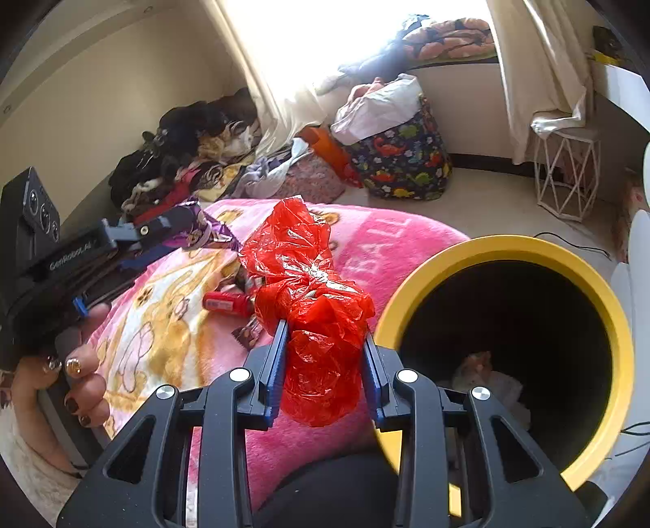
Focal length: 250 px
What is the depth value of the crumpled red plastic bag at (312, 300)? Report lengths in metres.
0.115m
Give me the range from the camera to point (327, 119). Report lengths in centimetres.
154.7cm
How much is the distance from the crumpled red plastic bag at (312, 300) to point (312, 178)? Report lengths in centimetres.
143.1cm
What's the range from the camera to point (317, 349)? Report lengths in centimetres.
9.8cm
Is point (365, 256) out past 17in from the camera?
nope
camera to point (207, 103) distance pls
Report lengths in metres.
1.369m
